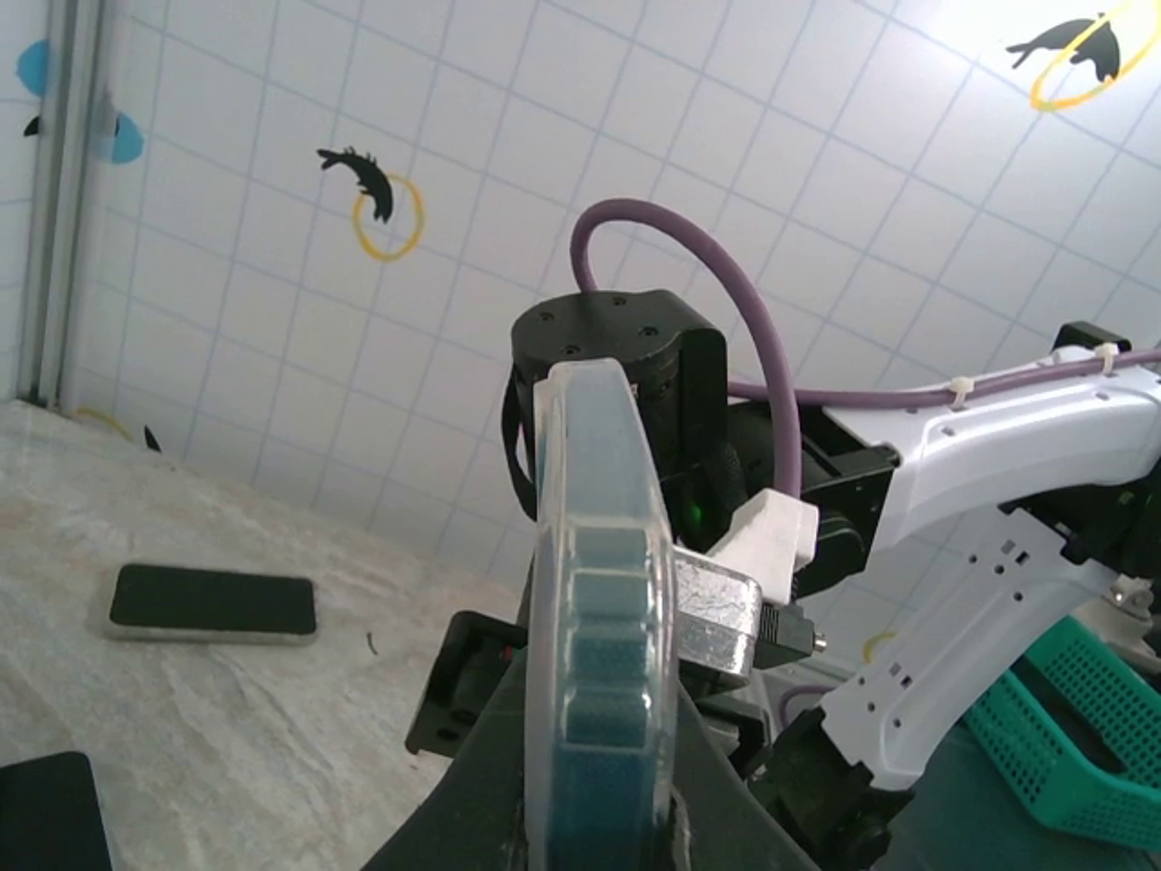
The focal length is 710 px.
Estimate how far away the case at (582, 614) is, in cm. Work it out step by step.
Actual size: about 1.3 cm
Endpoints: (530, 614), (673, 614)
Size in the image = 673 - 530 = 143 px
Distance from the camera = focal length * actual size / size in the image = 710 * 1.3 / 143 = 6.5 cm
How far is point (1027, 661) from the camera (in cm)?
94.0
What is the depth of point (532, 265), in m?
0.688
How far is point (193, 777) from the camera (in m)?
0.439
